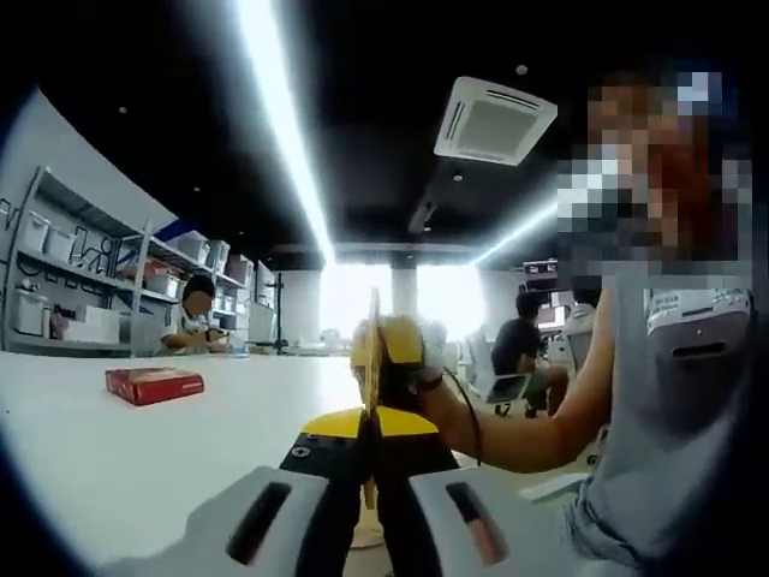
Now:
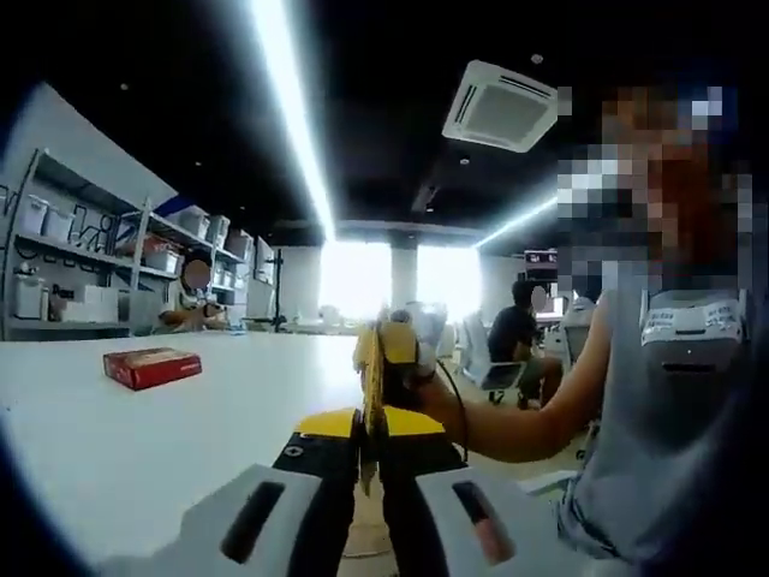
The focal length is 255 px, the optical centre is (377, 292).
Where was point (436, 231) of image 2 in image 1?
[434, 250]
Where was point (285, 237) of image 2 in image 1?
[285, 261]
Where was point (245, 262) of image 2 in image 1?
[246, 287]
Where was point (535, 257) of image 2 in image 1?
[534, 268]
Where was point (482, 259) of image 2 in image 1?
[481, 274]
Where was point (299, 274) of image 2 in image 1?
[300, 298]
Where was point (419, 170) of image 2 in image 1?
[415, 189]
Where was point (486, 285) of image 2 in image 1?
[486, 301]
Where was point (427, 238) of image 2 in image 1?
[425, 257]
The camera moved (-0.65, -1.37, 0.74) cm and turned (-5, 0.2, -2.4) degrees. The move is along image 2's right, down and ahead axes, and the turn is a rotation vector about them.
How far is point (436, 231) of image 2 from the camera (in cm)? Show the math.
In image 1: (434, 250)
Lens distortion: small
Without the rotation = (434, 250) rotated by (5, -0.2, 2.4) degrees = (436, 229)
Disparity in y = 229 - 231 = -2 px, too small to triangulate
Estimated depth: about 463.2 cm
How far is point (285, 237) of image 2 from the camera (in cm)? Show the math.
In image 1: (285, 261)
Lens distortion: small
Without the rotation = (285, 261) rotated by (5, -0.2, 2.4) degrees = (284, 234)
Disparity in y = 234 - 237 = -3 px, too small to triangulate
Estimated depth: about 490.1 cm
